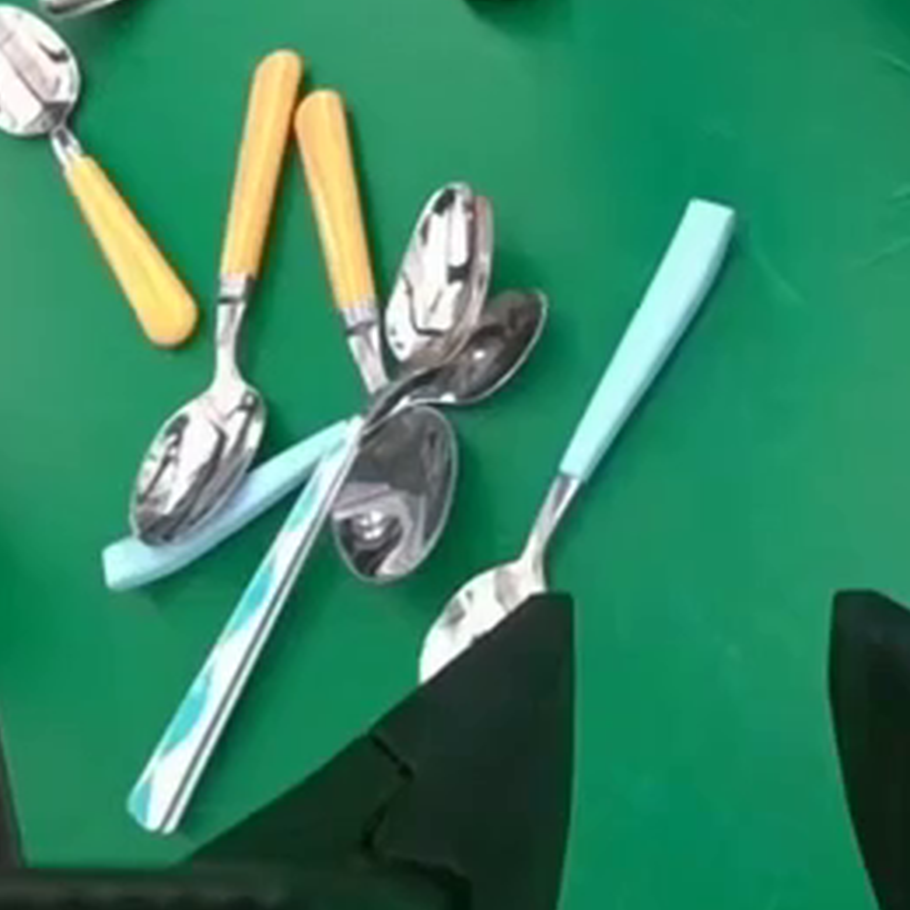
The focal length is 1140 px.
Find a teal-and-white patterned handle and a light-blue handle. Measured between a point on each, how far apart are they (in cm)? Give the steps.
Teal-and-white patterned handle: pixel (159, 796), depth ~ 30.8 cm
Light-blue handle: pixel (705, 229), depth ~ 31.8 cm
Difference across the image ~ 21.6 cm
Depth difference = 31.8 - 30.8 = 1.0 cm
Straight-line distance = sqrt(difference across the image**2 + depth difference**2) = sqrt(21.6**2 + 1.0**2) = 21.6 cm
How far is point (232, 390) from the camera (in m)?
0.354
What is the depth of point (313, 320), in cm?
36.5
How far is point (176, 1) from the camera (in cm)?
45.2
